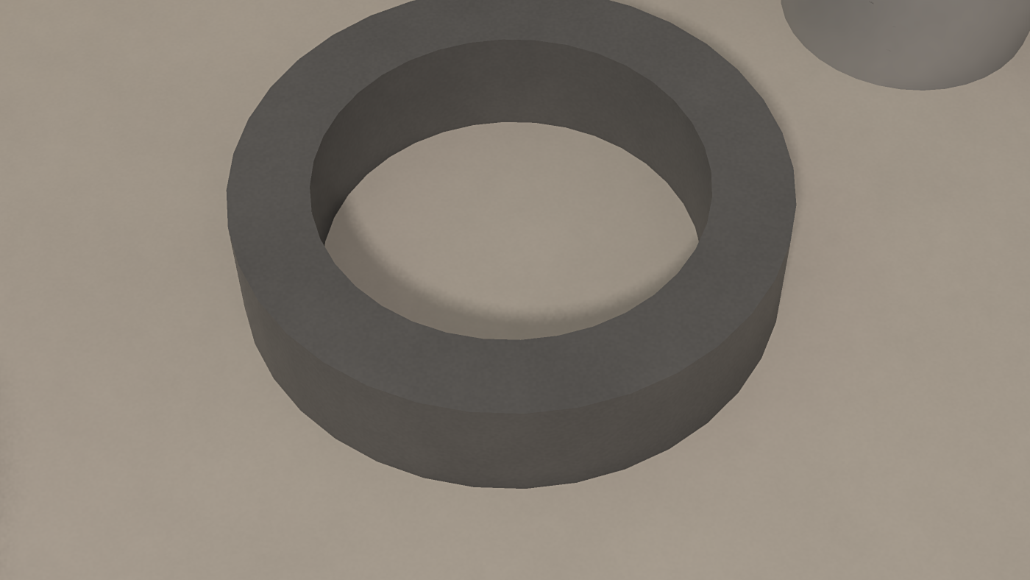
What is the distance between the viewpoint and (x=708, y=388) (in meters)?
0.315

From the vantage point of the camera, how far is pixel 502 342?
0.307m

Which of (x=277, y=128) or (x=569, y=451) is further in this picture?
(x=277, y=128)

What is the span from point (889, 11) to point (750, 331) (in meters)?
0.085

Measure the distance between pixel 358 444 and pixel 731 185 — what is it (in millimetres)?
85

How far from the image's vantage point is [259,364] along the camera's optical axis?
334mm

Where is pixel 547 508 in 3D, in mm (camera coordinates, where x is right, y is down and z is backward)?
(6, 39, -313)

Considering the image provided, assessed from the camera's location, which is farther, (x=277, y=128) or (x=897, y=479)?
(x=277, y=128)

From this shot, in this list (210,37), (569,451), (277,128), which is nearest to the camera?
(569,451)

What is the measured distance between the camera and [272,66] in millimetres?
384

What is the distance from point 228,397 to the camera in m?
0.329

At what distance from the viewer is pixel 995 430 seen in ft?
1.060

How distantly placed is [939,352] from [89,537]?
0.162 m

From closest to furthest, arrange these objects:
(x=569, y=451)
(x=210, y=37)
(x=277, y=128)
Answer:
(x=569, y=451) → (x=277, y=128) → (x=210, y=37)

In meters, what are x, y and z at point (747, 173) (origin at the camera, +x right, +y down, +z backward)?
(0.044, -0.022, -0.331)

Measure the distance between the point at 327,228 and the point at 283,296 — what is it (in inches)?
1.63

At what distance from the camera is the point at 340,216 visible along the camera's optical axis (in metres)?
0.357

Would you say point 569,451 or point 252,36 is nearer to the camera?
point 569,451

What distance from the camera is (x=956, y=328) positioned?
1.109ft

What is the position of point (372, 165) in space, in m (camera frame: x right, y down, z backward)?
(-0.030, -0.026, -0.364)

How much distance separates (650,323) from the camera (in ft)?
1.014

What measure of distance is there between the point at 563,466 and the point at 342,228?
0.247 ft

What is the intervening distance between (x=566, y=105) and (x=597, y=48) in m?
0.018
